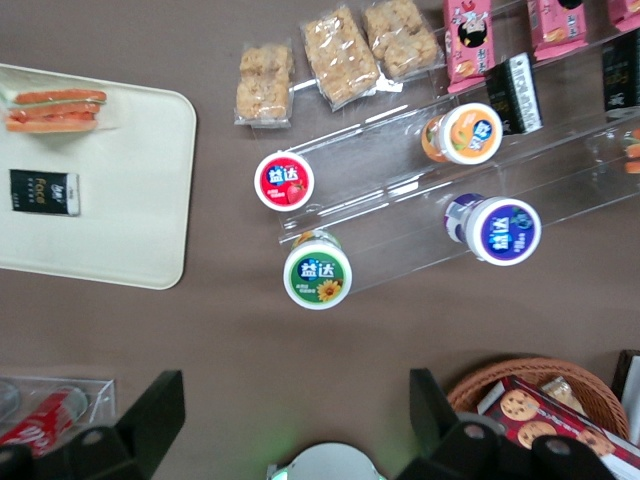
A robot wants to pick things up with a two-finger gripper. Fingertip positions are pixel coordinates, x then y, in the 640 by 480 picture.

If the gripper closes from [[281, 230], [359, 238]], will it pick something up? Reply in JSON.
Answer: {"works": false, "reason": "slips"}

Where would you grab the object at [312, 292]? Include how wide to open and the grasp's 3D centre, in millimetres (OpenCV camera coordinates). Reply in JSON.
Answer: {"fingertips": [[274, 269], [360, 265]], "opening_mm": 74, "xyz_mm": [-6, 23, 336]}

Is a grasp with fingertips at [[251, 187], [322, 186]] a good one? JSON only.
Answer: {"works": true}

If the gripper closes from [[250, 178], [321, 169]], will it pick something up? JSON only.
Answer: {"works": true}

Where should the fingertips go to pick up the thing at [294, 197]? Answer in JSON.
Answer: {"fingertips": [[251, 199], [322, 165]]}

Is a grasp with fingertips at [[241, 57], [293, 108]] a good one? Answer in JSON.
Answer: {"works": false, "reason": "finger_hits_object"}

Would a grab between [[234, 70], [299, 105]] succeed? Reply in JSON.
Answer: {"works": true}

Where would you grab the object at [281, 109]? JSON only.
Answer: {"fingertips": [[232, 81], [302, 84]]}

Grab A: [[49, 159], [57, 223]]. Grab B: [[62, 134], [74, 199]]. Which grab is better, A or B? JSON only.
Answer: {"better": "A", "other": "finger_hits_object"}

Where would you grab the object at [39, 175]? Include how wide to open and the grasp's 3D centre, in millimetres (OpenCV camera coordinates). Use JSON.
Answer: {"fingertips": [[49, 162], [51, 220]], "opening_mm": 76, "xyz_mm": [-366, -65, 510]}

